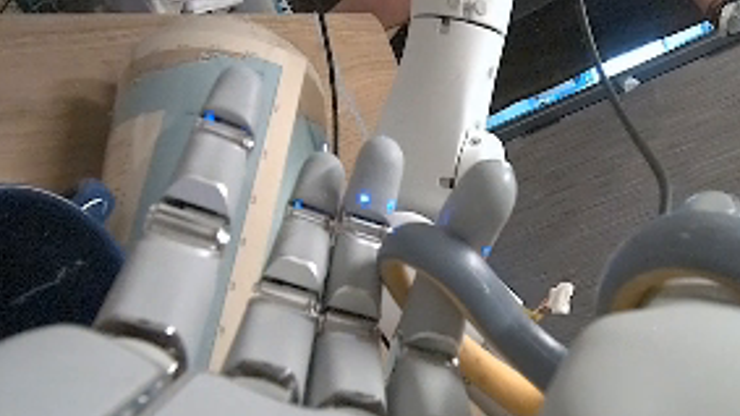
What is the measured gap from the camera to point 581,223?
6.411 ft

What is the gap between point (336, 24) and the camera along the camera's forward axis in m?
0.783

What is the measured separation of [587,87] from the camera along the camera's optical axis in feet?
6.208

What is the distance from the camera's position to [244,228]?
28.9 cm

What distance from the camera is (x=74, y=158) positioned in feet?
1.290

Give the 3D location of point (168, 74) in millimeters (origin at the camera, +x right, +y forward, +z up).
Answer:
(-108, 350, 66)

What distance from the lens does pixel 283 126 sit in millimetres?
332

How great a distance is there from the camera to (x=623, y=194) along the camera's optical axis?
1884 mm

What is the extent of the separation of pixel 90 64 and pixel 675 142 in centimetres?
182.6

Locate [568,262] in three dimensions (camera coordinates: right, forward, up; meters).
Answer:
(0.718, 1.991, -0.185)

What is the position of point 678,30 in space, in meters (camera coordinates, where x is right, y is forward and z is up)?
(0.967, 1.752, 0.507)

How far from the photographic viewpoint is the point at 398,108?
380mm

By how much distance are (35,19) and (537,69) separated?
177.2cm

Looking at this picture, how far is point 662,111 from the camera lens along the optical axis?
5.962ft

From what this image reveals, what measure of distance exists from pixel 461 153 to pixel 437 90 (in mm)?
39
